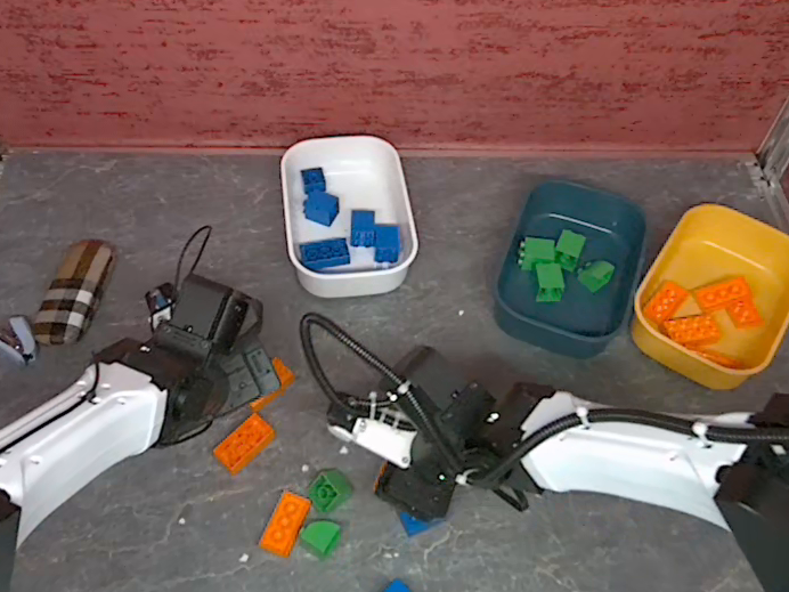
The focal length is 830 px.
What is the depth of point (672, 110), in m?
1.208
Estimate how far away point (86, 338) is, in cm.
102.9
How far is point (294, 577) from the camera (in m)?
0.858
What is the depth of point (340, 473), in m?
0.920
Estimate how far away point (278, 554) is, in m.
0.866
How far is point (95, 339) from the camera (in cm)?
103.9
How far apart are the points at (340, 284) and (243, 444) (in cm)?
24.3
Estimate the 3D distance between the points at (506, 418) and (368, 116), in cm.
64.8
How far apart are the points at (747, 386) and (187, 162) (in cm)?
81.1
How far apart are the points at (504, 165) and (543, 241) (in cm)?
16.8
